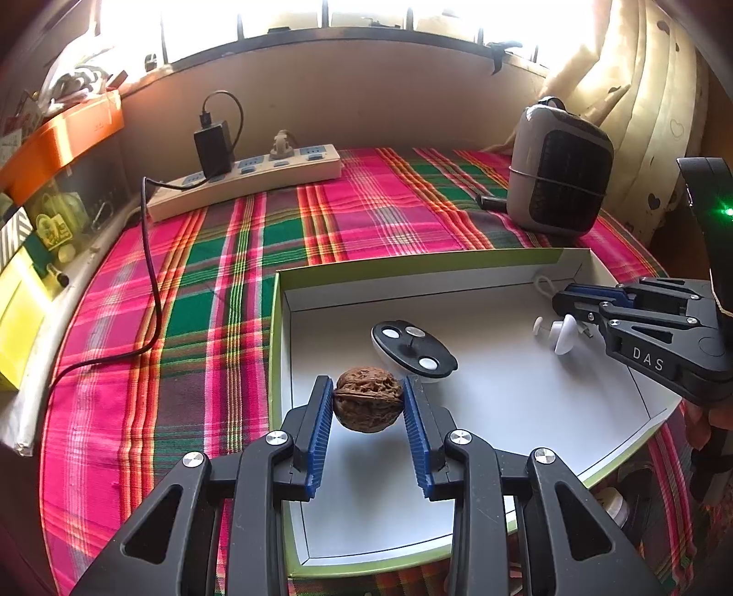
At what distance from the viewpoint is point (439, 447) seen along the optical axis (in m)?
0.072

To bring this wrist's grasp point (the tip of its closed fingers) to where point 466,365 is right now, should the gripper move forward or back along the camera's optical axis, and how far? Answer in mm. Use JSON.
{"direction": "forward", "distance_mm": 21}

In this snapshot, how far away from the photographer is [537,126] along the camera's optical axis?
17.3 centimetres

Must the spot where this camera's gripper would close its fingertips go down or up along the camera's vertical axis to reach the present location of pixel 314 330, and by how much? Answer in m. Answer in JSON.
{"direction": "up", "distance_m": 0.024}

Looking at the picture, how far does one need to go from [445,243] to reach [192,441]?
232mm

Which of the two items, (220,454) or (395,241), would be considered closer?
(220,454)

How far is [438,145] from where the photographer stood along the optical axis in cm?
43.6

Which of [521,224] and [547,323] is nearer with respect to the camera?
[547,323]

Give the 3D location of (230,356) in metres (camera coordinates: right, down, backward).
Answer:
(-0.082, 0.027, -0.155)

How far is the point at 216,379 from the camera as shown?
14.5cm

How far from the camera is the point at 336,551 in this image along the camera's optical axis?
89 mm

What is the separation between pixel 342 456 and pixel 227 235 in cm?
21.9

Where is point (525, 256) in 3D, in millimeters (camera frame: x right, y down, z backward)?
(110, -38, -171)

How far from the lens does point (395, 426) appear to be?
5.10 inches

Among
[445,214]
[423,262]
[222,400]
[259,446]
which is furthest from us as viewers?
[445,214]

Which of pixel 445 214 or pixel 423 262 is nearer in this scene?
pixel 423 262

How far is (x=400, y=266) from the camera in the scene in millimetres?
163

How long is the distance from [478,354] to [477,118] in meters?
0.483

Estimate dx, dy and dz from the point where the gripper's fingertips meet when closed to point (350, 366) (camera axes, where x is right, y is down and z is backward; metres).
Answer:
(-0.009, -0.005, -0.021)

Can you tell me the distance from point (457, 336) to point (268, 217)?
0.207 metres

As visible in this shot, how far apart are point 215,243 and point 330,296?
14.5 cm

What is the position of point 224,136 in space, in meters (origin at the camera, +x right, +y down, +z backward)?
(-0.166, -0.203, -0.253)

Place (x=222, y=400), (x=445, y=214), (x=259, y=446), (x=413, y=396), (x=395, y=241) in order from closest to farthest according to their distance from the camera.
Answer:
(x=259, y=446)
(x=413, y=396)
(x=222, y=400)
(x=395, y=241)
(x=445, y=214)

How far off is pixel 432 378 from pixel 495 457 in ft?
0.208

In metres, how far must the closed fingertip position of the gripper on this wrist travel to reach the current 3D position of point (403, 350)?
0.024

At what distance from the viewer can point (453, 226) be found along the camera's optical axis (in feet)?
0.807

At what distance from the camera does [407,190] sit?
0.961 ft
